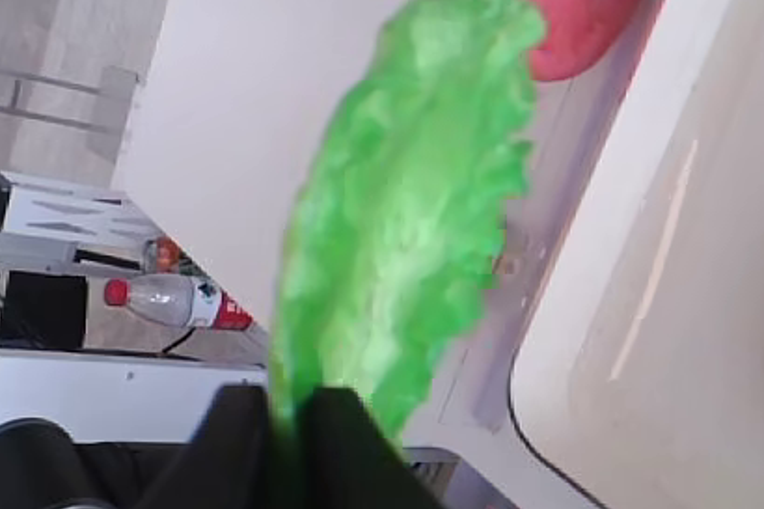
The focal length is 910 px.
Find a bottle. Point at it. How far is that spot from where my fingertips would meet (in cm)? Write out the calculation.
Where the fingertips would meet: at (285, 446), depth ~ 12.2 cm
Bottle: at (174, 299), depth ~ 128.2 cm
Forward = object depth - fingertip depth = 128.2 - 12.2 = 116.0 cm
Right of the fingertips ~ -16.1 cm
Down from the fingertips ~ 3.1 cm
Distance = sqrt(forward**2 + right**2 + down**2) = sqrt(116.0**2 + (-16.1)**2 + 3.1**2) = 117.2 cm
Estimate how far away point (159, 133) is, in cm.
72.7
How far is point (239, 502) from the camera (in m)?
0.088
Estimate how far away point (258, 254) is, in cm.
58.5
